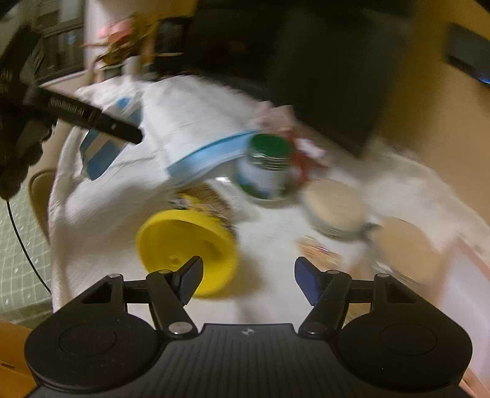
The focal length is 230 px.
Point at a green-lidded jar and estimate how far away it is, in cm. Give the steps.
Pixel: (262, 171)
Edge pixels: (237, 163), (289, 169)
Span in the image = sqrt((289 - 237)^2 + (169 - 163)^2) = 52 px
True span: about 6.8 cm
Distance = focal length * true span / span in the image = 230 * 6.8 / 52 = 30.1 cm
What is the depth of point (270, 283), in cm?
23.8
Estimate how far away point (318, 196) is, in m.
0.306
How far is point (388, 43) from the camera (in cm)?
19.2
